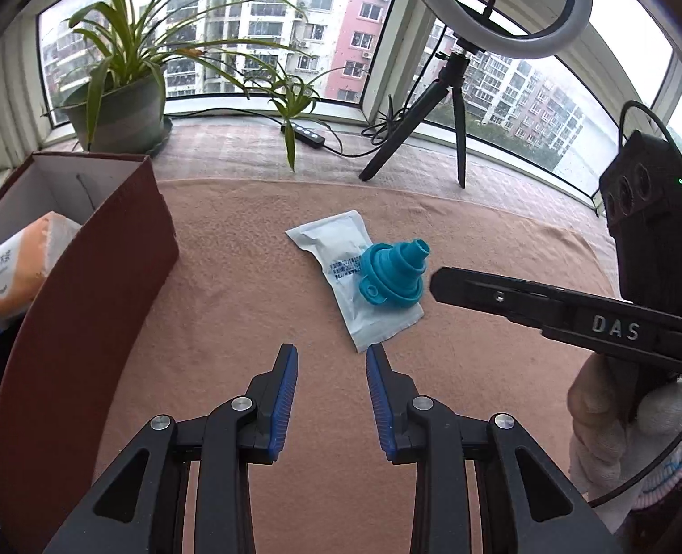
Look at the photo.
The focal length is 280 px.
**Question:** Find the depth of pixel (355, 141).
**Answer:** 38.4 centimetres

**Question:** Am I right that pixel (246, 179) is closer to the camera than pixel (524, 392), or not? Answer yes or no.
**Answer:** no

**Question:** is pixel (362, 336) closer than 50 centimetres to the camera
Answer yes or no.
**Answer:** yes

